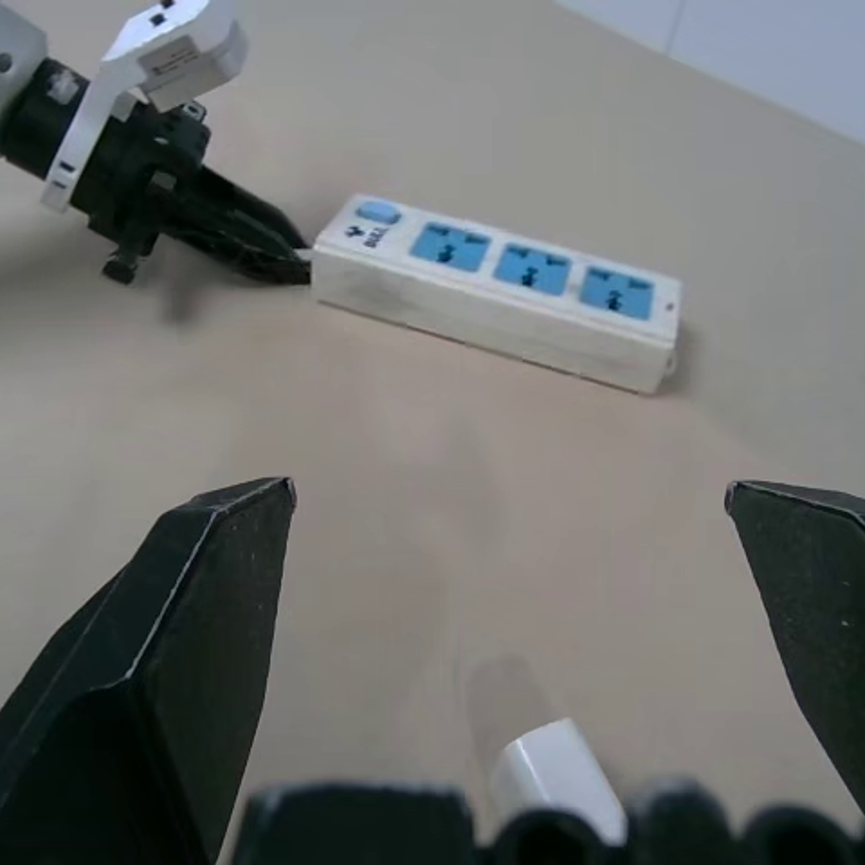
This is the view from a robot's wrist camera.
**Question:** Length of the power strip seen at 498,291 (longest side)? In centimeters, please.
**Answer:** 17.7 cm

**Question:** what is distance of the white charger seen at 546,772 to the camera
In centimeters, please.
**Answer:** 18.6 cm

